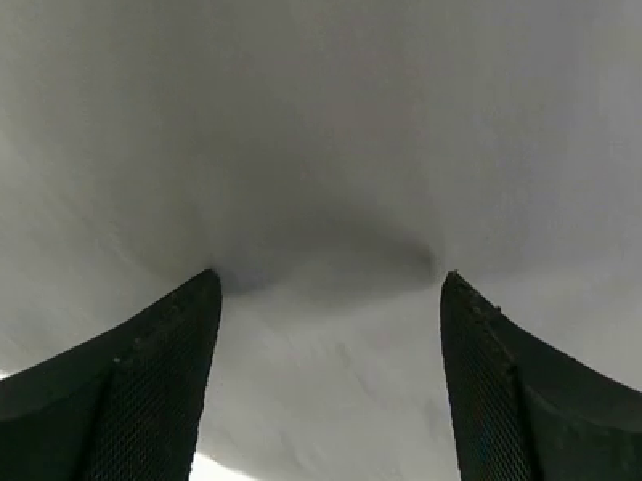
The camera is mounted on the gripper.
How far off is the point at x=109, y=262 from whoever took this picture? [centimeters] 14.8cm
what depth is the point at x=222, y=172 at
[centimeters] 13.1cm
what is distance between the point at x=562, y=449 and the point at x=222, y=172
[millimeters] 89mm
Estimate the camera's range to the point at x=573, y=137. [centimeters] 12.7cm
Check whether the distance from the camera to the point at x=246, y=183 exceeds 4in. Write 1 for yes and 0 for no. 1
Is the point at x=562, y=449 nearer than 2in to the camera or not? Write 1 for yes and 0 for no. 0
